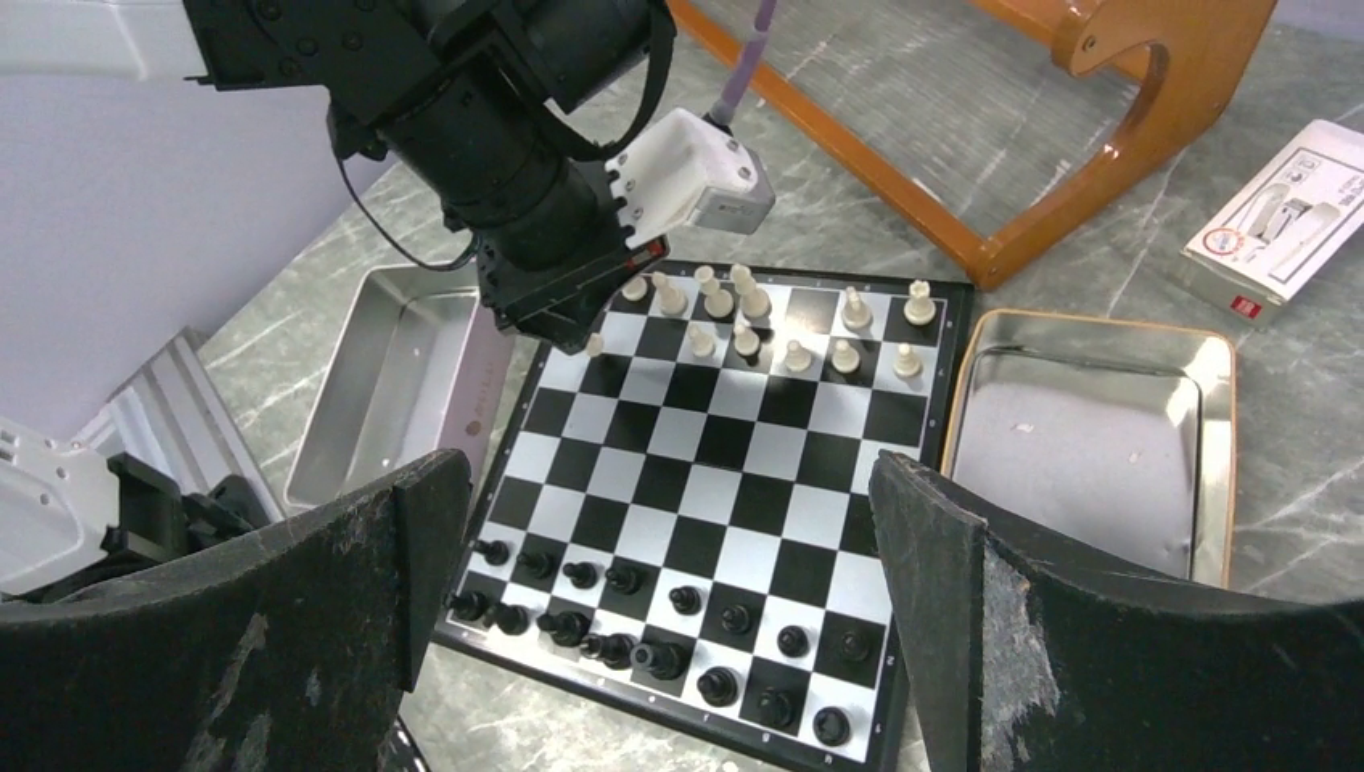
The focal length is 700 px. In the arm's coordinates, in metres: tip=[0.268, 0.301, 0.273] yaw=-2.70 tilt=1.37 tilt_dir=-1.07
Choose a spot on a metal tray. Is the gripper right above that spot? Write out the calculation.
Metal tray: pixel (1110, 451)
Going straight down, the gripper lands at: (824, 637)
Gap right in the picture: about 0.157 m
Gap up in the picture: about 0.087 m
Picture right, in the arm's axes = (cos(yaw), sin(yaw)) = (cos(-2.70), sin(-2.70)) = (-0.904, -0.427)
Picture up, in the arm's axes = (-sin(yaw), cos(yaw)) = (0.427, -0.904)
Move = gap right * picture right + gap up * picture up = 0.157 * (-0.904, -0.427) + 0.087 * (0.427, -0.904) = (-0.105, -0.146) m
Target = tip + move = (0.268, 0.301) + (-0.105, -0.146) = (0.163, 0.155) m
Distance to move = sqrt((-0.105)^2 + (-0.146)^2) = 0.180 m
Lined up (within 0.02 m)? 0.180 >= 0.02, so no
